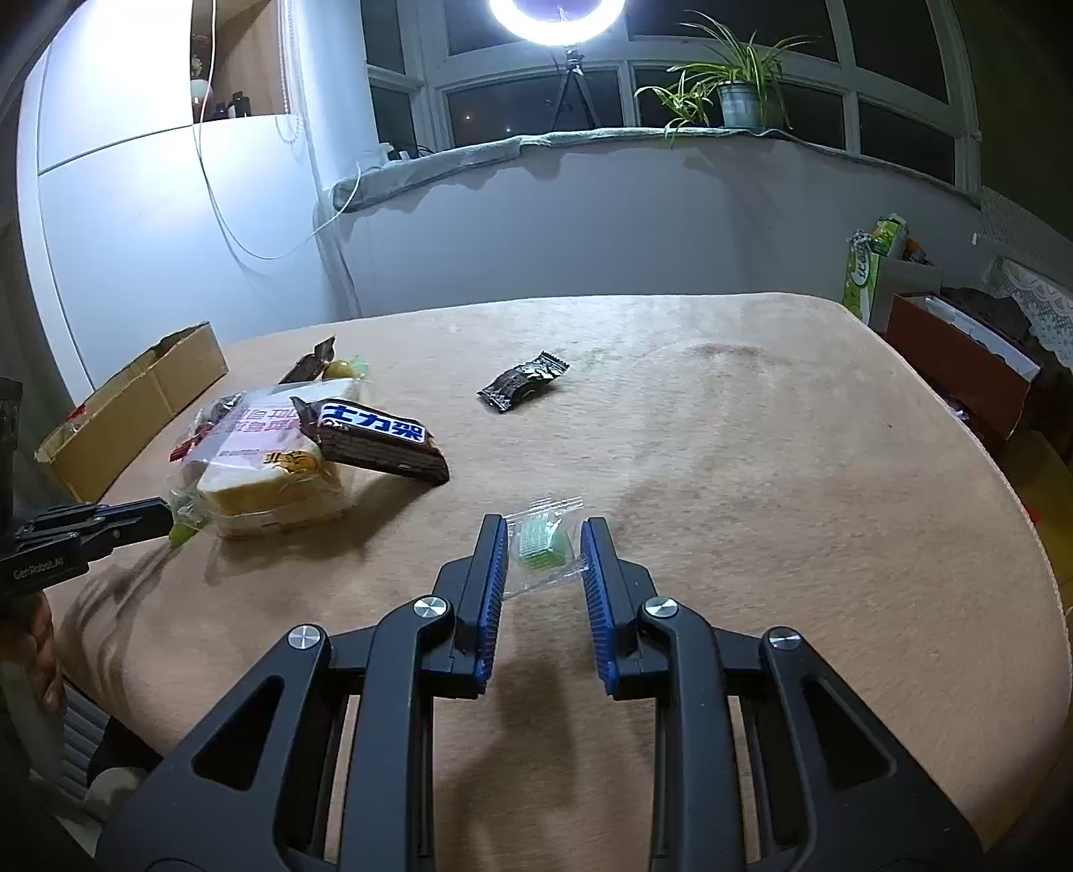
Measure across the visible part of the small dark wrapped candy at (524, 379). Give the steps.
Actual size ≈ 5.5 cm
Endpoints: (486, 404), (559, 357)
Size in pixels = √((559 − 486)² + (404 − 357)²) = 87 px
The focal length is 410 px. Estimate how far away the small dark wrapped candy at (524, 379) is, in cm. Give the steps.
Depth = focal length × actual size ÷ size in pixels = 410 × 5.5 ÷ 87 = 25.9 cm
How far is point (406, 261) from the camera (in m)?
0.794
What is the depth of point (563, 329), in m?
0.318
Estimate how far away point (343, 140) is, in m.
0.747
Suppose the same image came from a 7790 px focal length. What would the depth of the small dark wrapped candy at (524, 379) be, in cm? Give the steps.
Depth = focal length × actual size ÷ size in pixels = 7790 × 5.5 ÷ 87 = 492.5 cm
